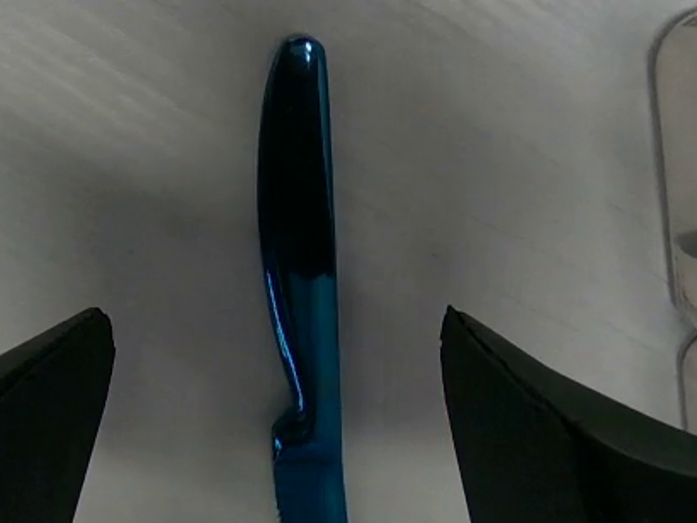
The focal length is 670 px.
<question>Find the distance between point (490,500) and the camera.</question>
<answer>113 millimeters.</answer>
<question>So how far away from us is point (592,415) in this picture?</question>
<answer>91 millimeters.</answer>
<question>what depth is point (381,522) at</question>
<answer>203 millimeters.</answer>
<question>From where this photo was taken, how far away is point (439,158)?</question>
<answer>150 millimeters.</answer>
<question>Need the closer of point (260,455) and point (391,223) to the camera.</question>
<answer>Point (391,223).</answer>
